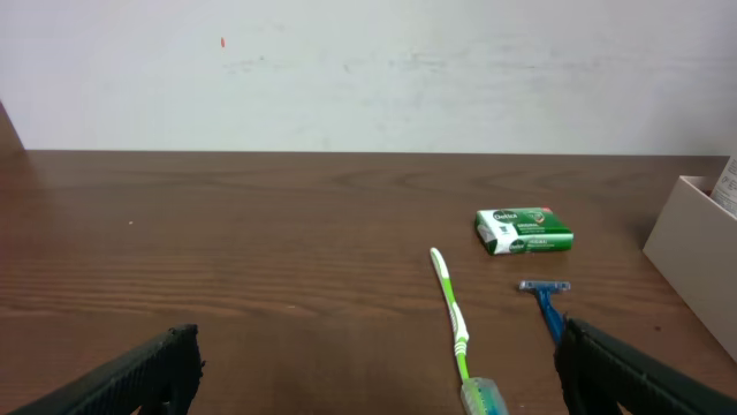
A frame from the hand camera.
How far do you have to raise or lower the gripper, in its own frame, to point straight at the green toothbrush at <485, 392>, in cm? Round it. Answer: down by 15 cm
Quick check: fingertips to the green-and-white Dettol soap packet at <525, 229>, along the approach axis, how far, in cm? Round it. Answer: 27 cm
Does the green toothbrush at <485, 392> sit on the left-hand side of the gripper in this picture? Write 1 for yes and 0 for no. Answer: 0
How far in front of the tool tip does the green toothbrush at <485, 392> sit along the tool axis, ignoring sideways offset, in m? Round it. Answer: 0.10 m
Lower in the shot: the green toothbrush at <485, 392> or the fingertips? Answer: the green toothbrush at <485, 392>
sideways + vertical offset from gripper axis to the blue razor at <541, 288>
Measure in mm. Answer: right by 155 mm, down by 143 mm
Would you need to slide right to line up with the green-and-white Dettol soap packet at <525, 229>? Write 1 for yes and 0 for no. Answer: 1
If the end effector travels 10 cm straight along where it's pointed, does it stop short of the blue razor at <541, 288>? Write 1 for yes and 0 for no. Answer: 1
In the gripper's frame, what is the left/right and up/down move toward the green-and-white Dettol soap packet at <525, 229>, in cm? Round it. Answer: right by 16 cm, down by 12 cm
